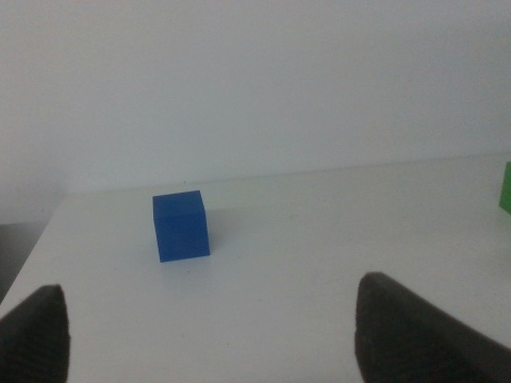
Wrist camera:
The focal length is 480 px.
The true width of the blue cube at column 179, row 207 is 49 millimeters.
The photo places the blue cube at column 179, row 207 at a depth of 481 millimeters.
